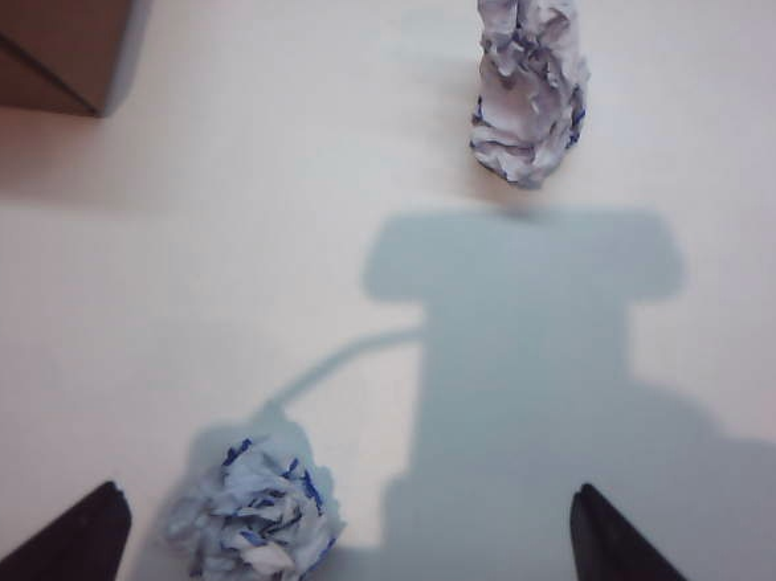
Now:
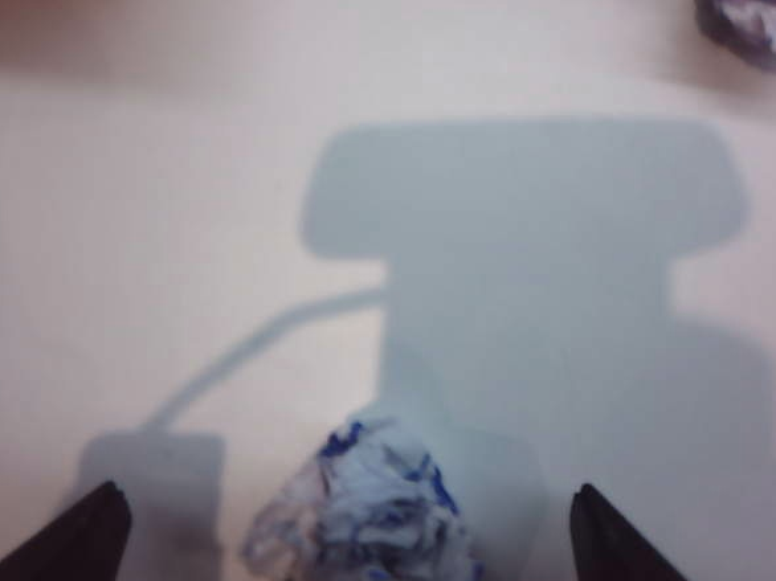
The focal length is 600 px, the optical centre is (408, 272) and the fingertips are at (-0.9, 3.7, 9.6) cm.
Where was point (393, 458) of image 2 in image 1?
[269, 461]
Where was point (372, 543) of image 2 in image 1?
[249, 516]
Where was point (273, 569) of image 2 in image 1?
[187, 543]
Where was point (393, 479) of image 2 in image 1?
[268, 476]
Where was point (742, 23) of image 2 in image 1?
[487, 163]
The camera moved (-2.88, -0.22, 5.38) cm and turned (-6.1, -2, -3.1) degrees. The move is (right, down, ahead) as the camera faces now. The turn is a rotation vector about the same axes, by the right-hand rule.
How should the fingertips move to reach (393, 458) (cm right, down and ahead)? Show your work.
Same point in image 1: (269, 461)
Lens distortion: small
Corrected for the turn = (269, 461) rotated by (6.1, 2, 3.1) degrees = (286, 385)
Parallax in x = 286 - 393 = -107 px
Pixels from centre = 286 - 408 = -122 px
Depth = (focal length * move right - pixels from centre * move ahead) / parallax = (600 * (-2.88) - (-122) * 5.38) / (-107) = (-1728 - (-656.36)) / (-107) = -1071.64 / (-107) = 10.0 cm
Right of the camera = (x - centre x) * depth / focal length = (393 - 408) * 10.0 / 600 = -0.2 cm
Down from the camera = (y - centre y) * depth / focal length = (458 - 272) * 10.0 / 600 = 3.1 cm
From the fingertips = (right, down, depth) - fingertips = (-0.2, 3.1, 10.0) - (-0.9, 3.7, 9.6) = (0.7, -0.6, 0.4) cm
Between the fingers? maybe
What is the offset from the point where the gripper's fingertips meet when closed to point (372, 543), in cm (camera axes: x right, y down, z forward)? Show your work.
Same point in image 1: (249, 516)
Lens distortion: small
Corrected for the turn = (249, 516) rotated by (6.1, 2, 3.1) degrees = (266, 435)
Parallax in y = 435 - 543 = -108 px
Pixels from centre = 435 - 272 = 163 px
Depth = (focal length * move down - pixels from centre * move ahead) / parallax = (600 * (-0.22) - 163 * 5.38) / (-108) = (-132 - 876.94) / (-108) = -1008.94 / (-108) = 9.3 cm
Right of the camera = (x - centre x) * depth / focal length = (372 - 408) * 9.3 / 600 = -0.6 cm
Down from the camera = (y - centre y) * depth / focal length = (543 - 272) * 9.3 / 600 = 4.2 cm
From the fingertips = (right, down, depth) - fingertips = (-0.6, 4.2, 9.3) - (-0.9, 3.7, 9.6) = (0.3, 0.5, -0.3) cm
Between the fingers? yes
